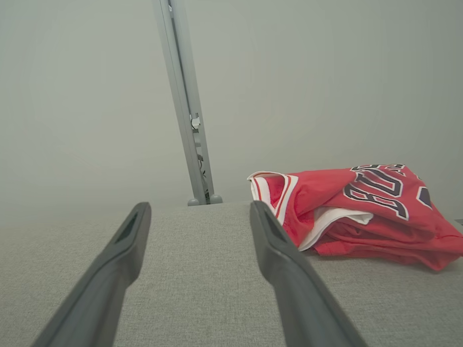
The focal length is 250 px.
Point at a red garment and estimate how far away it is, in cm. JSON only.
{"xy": [358, 210], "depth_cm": 27.3}
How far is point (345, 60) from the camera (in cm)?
60.4
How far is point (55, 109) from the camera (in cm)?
71.5
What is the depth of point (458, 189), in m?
0.707
